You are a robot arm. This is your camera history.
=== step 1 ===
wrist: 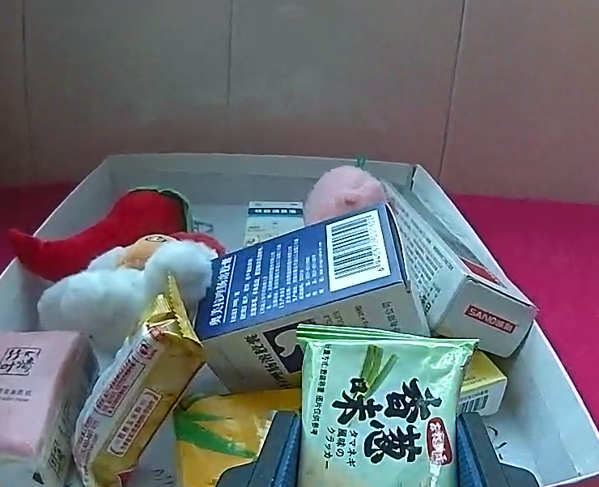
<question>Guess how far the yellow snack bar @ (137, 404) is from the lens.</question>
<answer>15.2cm.</answer>
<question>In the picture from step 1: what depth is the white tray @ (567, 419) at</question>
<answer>The white tray @ (567, 419) sits about 16.2cm away.</answer>
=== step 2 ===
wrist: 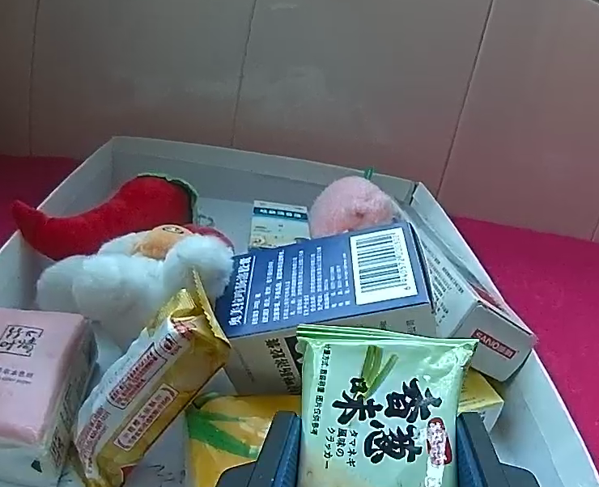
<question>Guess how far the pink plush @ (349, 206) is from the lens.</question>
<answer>Approximately 28.9cm.</answer>
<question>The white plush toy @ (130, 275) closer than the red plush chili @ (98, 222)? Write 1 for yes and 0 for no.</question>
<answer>1</answer>
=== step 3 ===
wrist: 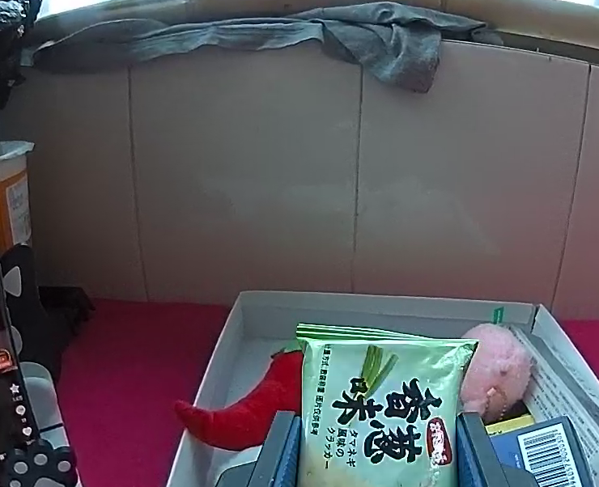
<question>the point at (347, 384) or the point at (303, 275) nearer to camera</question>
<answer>That's the point at (347, 384).</answer>
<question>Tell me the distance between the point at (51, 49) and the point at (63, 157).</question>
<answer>Looks like 10.2cm.</answer>
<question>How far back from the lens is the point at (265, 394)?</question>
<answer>The depth is 27.9cm.</answer>
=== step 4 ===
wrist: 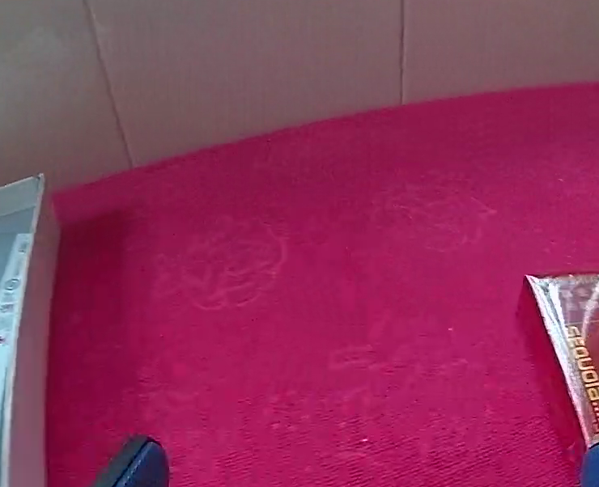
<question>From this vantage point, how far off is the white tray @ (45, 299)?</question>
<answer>Its depth is about 23.0cm.</answer>
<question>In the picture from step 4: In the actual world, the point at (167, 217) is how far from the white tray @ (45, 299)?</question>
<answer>Around 8.5cm.</answer>
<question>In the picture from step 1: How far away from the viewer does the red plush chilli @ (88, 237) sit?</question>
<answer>It's 26.2cm away.</answer>
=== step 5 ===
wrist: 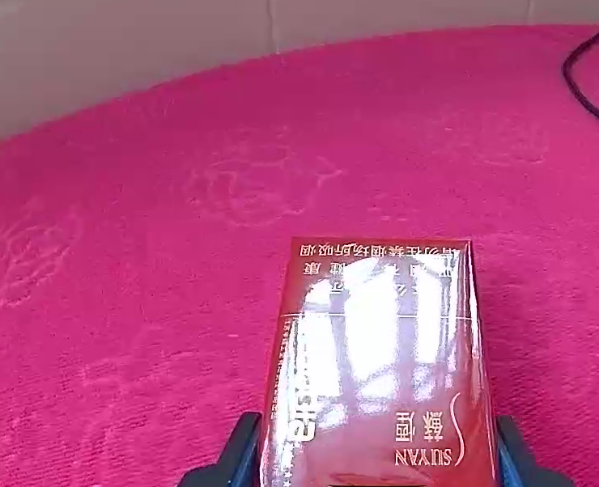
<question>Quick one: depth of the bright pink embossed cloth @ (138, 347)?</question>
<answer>It's roughly 14.3cm from the lens.</answer>
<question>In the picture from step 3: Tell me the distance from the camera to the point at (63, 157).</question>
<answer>It's about 42.9cm away.</answer>
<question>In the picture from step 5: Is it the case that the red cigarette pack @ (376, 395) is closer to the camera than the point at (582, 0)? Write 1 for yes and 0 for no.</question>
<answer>1</answer>
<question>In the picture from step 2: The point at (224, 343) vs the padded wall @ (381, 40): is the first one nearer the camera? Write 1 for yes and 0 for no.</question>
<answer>1</answer>
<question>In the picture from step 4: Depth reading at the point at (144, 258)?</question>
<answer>The point at (144, 258) sits about 25.7cm away.</answer>
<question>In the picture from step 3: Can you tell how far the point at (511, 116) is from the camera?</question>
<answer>Approximately 38.7cm.</answer>
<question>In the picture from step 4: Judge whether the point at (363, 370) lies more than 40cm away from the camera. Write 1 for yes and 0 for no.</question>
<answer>0</answer>
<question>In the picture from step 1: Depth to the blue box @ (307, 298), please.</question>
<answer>16.8cm.</answer>
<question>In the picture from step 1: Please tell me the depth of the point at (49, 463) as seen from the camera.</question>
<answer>About 15.0cm from the camera.</answer>
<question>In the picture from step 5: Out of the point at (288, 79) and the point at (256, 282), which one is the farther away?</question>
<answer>That's the point at (288, 79).</answer>
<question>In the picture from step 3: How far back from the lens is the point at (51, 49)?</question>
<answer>Looks like 38.5cm.</answer>
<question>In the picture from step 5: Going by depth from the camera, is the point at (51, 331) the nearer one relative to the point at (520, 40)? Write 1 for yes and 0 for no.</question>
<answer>1</answer>
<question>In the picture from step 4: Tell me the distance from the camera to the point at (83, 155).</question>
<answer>That's 31.8cm.</answer>
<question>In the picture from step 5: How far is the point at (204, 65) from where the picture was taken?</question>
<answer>It's 28.7cm away.</answer>
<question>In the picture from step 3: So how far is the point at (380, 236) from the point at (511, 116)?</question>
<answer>roughly 15.6cm</answer>
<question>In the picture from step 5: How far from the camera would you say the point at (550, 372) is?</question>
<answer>12.1cm, roughly.</answer>
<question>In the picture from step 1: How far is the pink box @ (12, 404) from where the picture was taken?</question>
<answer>Its depth is about 16.1cm.</answer>
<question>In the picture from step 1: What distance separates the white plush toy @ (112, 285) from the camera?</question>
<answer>I'd say 18.4cm.</answer>
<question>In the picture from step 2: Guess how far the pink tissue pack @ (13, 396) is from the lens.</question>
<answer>Maybe 15.1cm.</answer>
